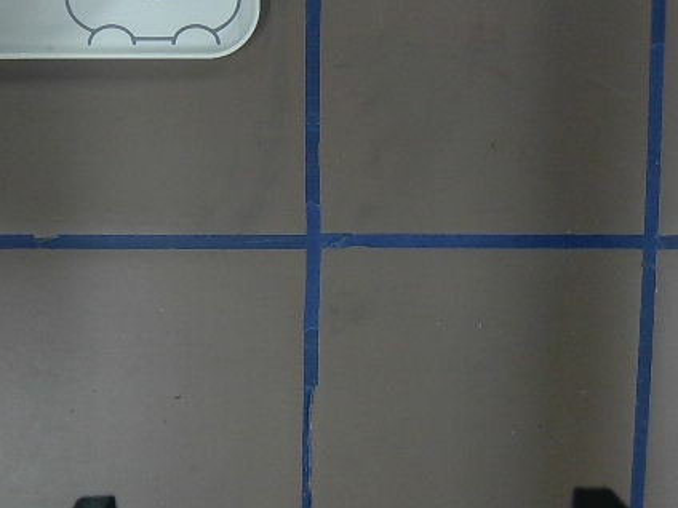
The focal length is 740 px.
Q: The spot at pixel (304, 111) and the tray near (11, 35): distance? Use mm.
A: Roughly 201 millimeters.
Q: Straight-line distance, the spot at pixel (413, 280) to the spot at pixel (274, 119)? Use mm.
A: Roughly 148 millimeters.
Q: Is the spot at pixel (469, 345) less than 400 millimeters out from the lens? (yes/no)
A: No.
Q: Distance between the spot at pixel (211, 208) and the spot at pixel (370, 176) please
Use mm.
A: Roughly 111 millimeters.
Q: From the spot at pixel (267, 436), how far is the spot at pixel (469, 345)? Use mm.
A: Roughly 156 millimeters.
Q: For this image, determine the depth of the spot at pixel (304, 111). Use mm.
A: Roughly 507 millimeters.
